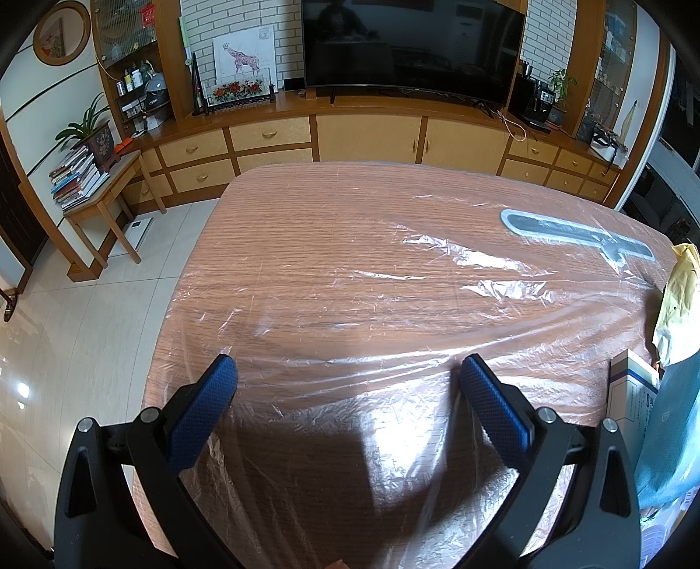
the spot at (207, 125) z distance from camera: 107 cm
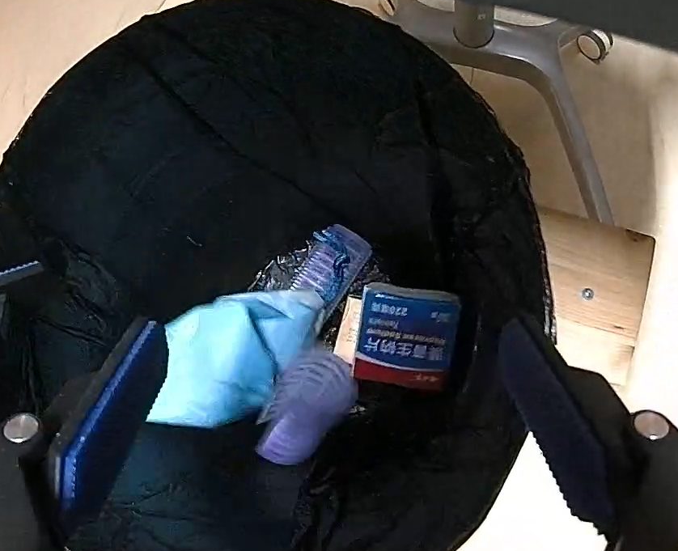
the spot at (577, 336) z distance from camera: 39 cm
